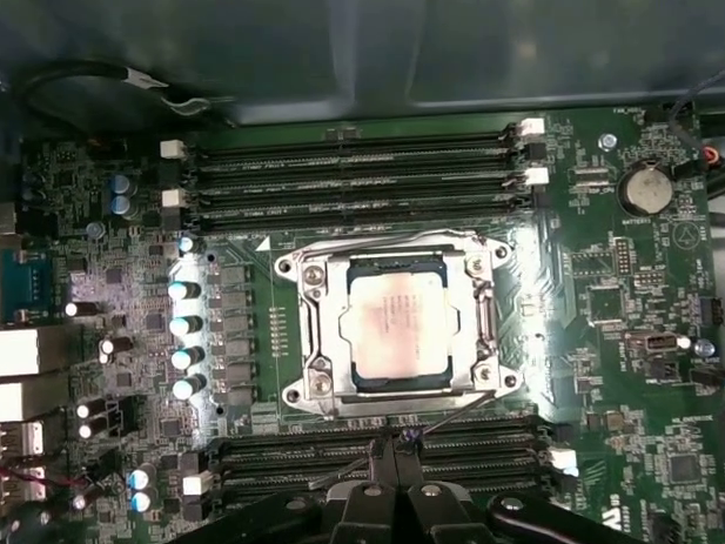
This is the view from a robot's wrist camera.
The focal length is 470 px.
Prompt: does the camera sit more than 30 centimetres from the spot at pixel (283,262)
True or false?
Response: False

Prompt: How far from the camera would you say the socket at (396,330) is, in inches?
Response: 7.7 inches

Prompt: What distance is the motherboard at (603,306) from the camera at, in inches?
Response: 8.1 inches

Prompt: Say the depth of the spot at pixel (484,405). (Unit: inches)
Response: 8.0 inches

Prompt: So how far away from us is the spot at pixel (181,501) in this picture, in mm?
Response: 200 millimetres

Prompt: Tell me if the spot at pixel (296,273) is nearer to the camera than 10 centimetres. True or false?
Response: False

